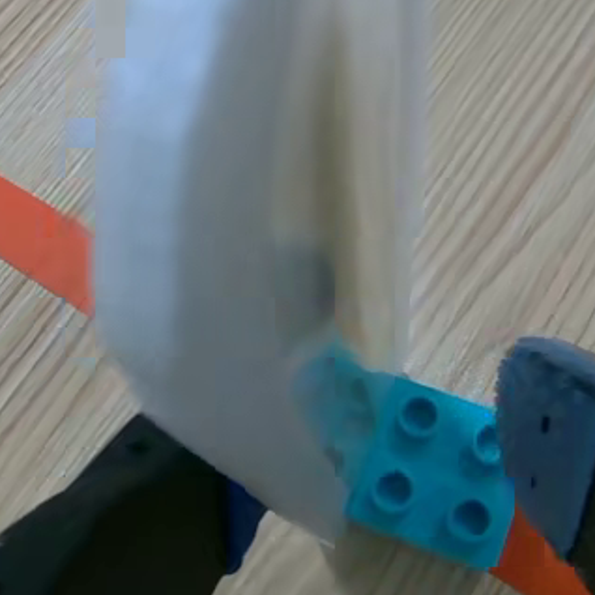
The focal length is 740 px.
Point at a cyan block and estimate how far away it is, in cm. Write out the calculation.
Position in the image: (416, 453)
Opposite edges: (375, 530), (431, 387)
Size in the image = √((431 - 375)² + (530 - 387)²) = 154 px
Actual size ≈ 3.1 cm
Distance from the camera = focal length · actual size / size in the image = 740 · 3.1 / 154 = 14.9 cm
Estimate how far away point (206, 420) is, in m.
0.089
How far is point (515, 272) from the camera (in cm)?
18.7
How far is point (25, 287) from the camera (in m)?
0.205
